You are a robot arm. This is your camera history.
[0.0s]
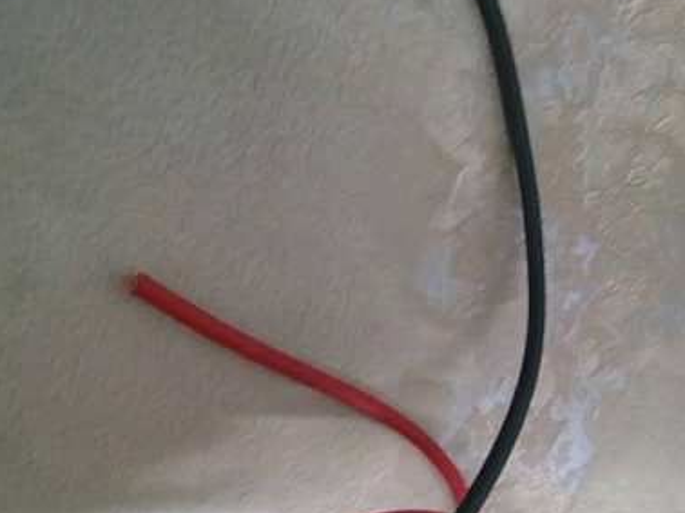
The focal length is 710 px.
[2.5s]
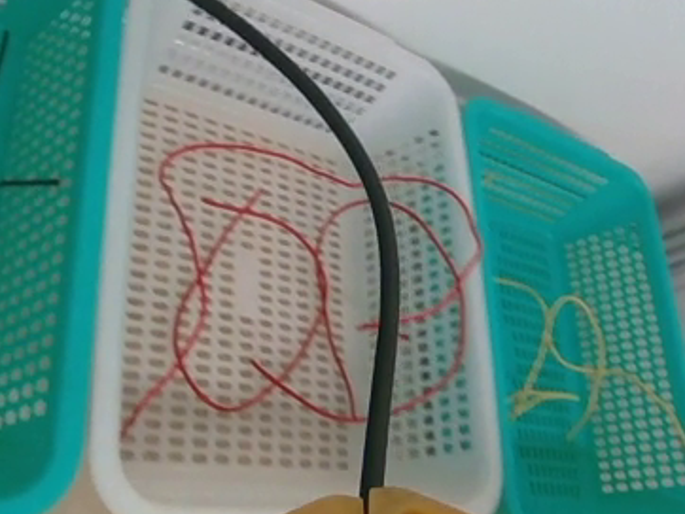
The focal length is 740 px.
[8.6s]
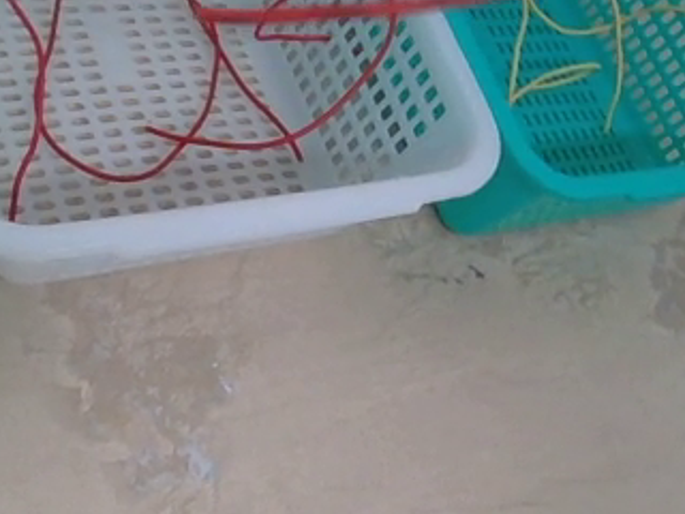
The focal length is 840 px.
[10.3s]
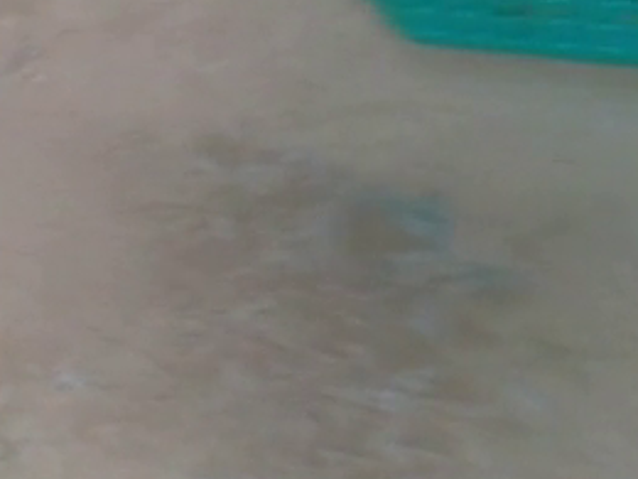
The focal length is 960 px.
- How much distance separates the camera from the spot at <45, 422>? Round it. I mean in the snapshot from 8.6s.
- 0.36 m
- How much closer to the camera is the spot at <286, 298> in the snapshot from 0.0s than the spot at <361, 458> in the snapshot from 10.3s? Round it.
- 0.11 m
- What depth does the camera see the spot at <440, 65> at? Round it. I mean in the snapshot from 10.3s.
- 0.26 m
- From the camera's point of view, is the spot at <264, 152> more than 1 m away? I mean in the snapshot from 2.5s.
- no
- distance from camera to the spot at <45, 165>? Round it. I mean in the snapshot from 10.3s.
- 0.27 m
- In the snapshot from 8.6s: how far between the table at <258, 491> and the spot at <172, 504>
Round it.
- 0.04 m
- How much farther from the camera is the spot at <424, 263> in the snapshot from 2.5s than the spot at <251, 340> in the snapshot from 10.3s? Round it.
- 0.31 m
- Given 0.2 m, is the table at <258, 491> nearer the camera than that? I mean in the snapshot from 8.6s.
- no
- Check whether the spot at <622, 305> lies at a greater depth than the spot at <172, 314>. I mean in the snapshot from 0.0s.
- yes
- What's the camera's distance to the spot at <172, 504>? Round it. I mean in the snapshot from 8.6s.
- 0.37 m
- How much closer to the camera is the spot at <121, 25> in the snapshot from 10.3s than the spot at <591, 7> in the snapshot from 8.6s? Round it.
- 0.38 m
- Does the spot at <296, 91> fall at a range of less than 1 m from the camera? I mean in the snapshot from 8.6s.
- yes
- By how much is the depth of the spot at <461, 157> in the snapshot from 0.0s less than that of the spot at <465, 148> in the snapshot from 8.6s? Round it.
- 0.29 m
